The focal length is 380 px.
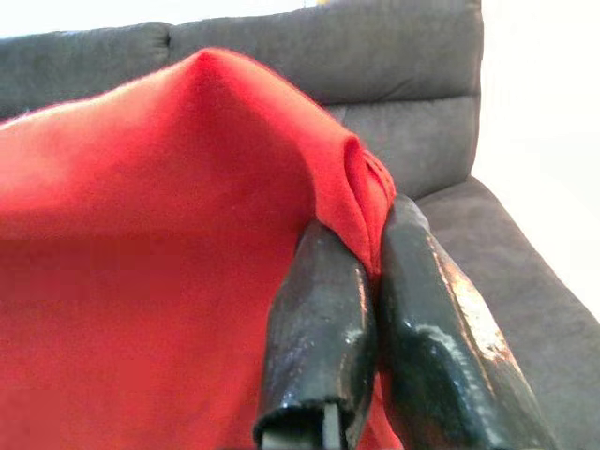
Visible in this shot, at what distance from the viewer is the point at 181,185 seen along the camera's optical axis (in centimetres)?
8.3

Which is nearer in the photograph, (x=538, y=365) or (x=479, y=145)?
(x=538, y=365)

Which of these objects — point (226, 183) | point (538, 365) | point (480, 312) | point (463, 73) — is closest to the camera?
point (480, 312)

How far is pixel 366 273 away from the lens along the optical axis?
63mm

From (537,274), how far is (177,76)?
0.590 m

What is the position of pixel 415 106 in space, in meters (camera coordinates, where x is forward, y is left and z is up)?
(0.780, -0.238, 0.236)

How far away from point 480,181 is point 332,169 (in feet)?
2.886

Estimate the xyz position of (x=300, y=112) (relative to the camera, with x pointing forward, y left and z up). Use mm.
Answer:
(67, 0, 19)

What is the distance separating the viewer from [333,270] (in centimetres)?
6.1

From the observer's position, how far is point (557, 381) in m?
0.379

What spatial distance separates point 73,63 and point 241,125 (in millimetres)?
991

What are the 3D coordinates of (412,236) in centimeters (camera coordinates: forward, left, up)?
(6.6, -1.9, -0.3)

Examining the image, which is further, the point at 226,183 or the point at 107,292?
the point at 107,292

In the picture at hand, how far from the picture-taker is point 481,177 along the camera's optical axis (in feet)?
2.971

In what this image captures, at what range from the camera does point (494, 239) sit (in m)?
0.603

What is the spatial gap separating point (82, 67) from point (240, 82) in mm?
981

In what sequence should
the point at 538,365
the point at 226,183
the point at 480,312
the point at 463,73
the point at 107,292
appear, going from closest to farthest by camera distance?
the point at 480,312, the point at 226,183, the point at 107,292, the point at 538,365, the point at 463,73

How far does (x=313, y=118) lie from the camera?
67 millimetres

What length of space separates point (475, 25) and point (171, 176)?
0.834 meters

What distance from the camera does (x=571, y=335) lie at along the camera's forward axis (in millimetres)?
427

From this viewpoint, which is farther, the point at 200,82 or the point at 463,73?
the point at 463,73

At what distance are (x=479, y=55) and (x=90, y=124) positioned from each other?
0.850 metres

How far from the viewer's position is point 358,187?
0.222ft
